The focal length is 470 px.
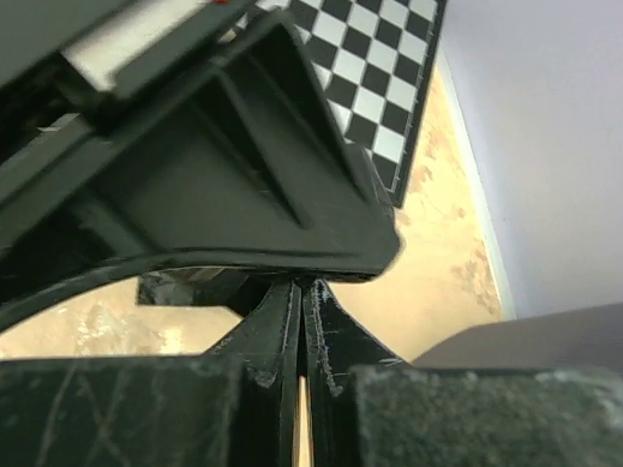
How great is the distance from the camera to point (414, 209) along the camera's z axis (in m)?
0.55

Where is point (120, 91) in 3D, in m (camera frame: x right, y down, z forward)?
(-0.032, -0.024, 0.078)

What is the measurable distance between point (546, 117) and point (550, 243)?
0.14m

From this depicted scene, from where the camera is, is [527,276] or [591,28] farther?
[527,276]

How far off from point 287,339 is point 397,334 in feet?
1.44

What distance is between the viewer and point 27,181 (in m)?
0.08

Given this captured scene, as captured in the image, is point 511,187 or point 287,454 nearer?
point 287,454

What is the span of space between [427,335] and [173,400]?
1.702 ft

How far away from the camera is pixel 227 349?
0.08 metres

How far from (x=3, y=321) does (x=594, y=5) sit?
21.95 inches

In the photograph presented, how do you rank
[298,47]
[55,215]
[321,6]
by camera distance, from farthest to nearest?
[321,6] > [298,47] > [55,215]

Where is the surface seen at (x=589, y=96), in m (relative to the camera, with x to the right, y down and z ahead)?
(0.283, -0.139, 0.475)

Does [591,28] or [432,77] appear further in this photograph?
[432,77]

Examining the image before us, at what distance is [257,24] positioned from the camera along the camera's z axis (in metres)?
0.10

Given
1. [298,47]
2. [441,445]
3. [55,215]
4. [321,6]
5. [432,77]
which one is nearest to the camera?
[441,445]

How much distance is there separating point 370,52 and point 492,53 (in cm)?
15.6

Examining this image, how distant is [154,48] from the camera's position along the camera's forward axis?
82 millimetres

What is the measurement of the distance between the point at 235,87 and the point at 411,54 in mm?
517

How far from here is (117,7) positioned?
7.6 cm

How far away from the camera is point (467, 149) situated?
1.979 ft

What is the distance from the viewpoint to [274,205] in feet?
0.39

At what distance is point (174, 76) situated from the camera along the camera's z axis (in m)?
0.09

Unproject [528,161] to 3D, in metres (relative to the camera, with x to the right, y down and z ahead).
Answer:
(0.255, -0.085, 0.551)
